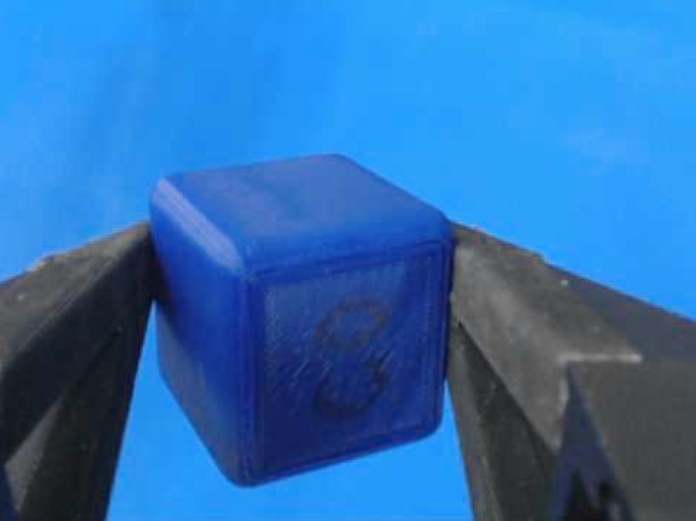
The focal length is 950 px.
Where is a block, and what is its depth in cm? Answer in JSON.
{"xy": [302, 315], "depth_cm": 13.0}
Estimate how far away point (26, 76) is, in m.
0.379
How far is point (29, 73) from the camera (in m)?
0.380
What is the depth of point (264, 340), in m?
0.129
